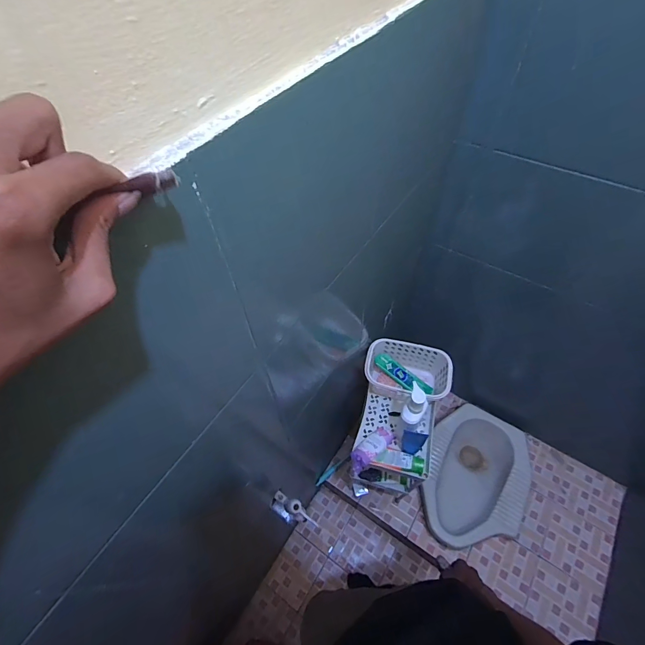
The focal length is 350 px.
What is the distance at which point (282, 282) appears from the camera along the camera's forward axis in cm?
109.7

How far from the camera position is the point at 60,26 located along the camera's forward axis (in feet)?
0.539

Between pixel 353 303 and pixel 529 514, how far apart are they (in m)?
1.032

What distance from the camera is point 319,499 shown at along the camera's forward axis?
1.505m

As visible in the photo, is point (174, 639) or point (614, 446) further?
point (614, 446)

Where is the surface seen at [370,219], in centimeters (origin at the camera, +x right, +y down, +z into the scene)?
(14.0, -30.4, 103.3)

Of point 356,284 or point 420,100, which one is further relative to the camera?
point 356,284

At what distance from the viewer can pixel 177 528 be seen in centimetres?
111.9

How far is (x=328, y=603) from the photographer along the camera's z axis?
0.942 metres

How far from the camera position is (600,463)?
1378mm

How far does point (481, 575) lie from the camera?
4.044 ft

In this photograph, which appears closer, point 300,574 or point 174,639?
point 174,639

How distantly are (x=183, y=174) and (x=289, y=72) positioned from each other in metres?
0.139

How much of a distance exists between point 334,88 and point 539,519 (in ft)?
5.181

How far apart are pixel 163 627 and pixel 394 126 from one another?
4.942 ft

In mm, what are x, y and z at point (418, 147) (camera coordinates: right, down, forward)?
(240, -436, 877)

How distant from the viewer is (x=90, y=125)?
0.192 m

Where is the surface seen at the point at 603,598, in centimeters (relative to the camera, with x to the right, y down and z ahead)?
(94.3, 92.4, 117.6)

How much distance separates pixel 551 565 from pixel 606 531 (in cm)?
25.8

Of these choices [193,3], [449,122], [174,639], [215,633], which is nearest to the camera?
[193,3]

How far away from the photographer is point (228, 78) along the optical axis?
249 millimetres

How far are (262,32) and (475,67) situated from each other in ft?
2.089

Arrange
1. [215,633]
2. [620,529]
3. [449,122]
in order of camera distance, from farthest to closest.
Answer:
1. [620,529]
2. [215,633]
3. [449,122]
